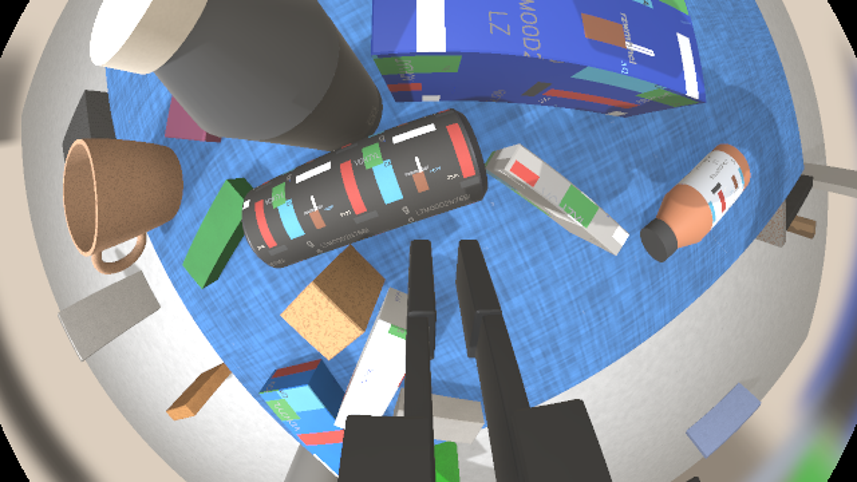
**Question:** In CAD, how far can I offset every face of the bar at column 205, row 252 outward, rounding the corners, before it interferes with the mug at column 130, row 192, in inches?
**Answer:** 1.6

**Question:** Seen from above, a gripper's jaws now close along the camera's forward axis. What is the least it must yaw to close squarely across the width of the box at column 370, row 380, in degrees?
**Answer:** 66

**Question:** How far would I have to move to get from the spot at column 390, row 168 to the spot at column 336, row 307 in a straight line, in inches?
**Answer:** 2.7

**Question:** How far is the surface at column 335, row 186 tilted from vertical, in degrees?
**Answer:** 78

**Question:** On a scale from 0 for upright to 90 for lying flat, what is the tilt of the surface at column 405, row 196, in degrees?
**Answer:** 67

